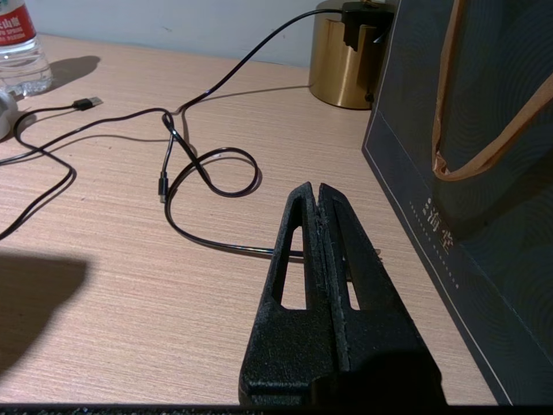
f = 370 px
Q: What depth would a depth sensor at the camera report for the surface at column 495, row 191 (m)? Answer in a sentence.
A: The camera depth at the surface at column 495, row 191 is 0.215 meters.
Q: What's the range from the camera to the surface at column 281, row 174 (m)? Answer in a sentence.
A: The image puts the surface at column 281, row 174 at a depth of 0.383 meters.
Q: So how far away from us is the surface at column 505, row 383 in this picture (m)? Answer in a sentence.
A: The distance between the lens and the surface at column 505, row 383 is 0.219 meters.
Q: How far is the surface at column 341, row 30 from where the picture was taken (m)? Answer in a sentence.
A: The depth of the surface at column 341, row 30 is 0.439 meters.
